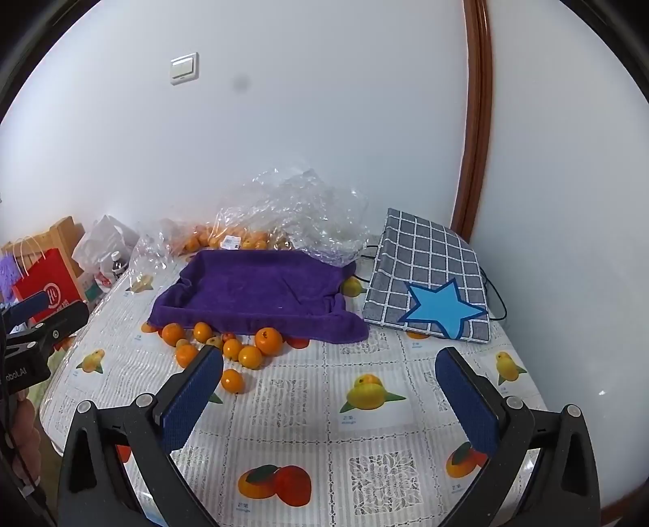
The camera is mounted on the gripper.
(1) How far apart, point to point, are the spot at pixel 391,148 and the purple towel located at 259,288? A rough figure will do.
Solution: Approximately 49 cm.
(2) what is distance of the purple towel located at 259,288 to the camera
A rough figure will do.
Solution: Its depth is about 49 cm.
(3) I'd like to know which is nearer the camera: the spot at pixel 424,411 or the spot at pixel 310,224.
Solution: The nearer one is the spot at pixel 424,411.
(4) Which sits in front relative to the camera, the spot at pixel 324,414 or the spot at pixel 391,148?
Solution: the spot at pixel 324,414
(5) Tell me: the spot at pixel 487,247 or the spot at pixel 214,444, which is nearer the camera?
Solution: Closer: the spot at pixel 214,444
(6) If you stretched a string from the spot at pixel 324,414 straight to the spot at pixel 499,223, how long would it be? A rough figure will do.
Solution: Somewhere around 60 cm.
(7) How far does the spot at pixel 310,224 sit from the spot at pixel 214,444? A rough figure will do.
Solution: Best guess: 48 cm.
